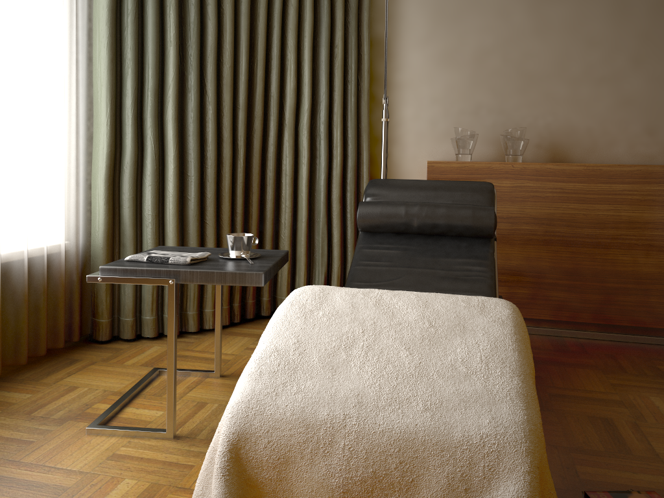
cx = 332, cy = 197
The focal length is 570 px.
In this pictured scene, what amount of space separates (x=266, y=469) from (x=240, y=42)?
2.30 metres

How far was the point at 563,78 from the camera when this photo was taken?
10.9 ft

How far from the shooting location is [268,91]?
3097mm

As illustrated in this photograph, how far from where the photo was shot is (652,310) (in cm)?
286

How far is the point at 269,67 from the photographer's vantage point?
308 centimetres

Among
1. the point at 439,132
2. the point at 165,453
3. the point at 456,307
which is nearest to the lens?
the point at 456,307

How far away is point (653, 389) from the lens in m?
2.26

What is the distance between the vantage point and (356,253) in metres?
2.38

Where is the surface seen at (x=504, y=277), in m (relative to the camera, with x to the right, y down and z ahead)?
(0.91, 0.42, 3.01)

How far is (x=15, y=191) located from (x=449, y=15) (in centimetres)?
253

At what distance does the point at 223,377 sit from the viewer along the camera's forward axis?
228cm

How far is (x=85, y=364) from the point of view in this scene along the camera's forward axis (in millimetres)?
2391

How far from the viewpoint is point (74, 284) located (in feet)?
8.37

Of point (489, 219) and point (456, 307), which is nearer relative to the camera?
point (456, 307)

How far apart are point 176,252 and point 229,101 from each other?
1.16 meters

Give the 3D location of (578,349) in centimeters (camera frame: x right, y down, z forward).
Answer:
(118, 73, 275)

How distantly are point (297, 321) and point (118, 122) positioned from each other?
1.74 meters

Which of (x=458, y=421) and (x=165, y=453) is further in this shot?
(x=165, y=453)

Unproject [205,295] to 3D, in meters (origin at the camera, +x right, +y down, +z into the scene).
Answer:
(-0.63, 0.49, 2.88)

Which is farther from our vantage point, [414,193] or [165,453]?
[414,193]

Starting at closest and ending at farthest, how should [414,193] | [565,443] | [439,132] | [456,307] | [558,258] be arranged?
[456,307], [565,443], [414,193], [558,258], [439,132]

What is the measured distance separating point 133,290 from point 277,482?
1.82 meters

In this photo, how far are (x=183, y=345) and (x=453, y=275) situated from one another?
1.31 metres
